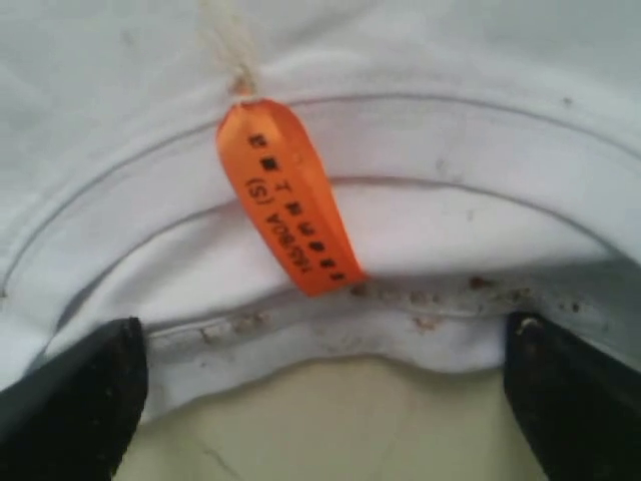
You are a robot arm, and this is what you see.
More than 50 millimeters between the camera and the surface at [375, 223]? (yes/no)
Yes.

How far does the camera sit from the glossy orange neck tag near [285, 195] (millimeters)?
Around 102 millimeters.

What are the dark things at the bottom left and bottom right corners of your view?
They look like the two fingers of my gripper.

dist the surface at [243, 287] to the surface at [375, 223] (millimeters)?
Around 34 millimeters.

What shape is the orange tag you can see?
It is a long, narrow strip with a tapered, rounded top and a straight bottom edge.

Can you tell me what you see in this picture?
A close, slightly blurry view of white stitched fabric that looks like a garment's neckline, with an orange tag printed in black, some brownish spots on the cloth, a beige area below and two dark gripper fingers at the lower corners.

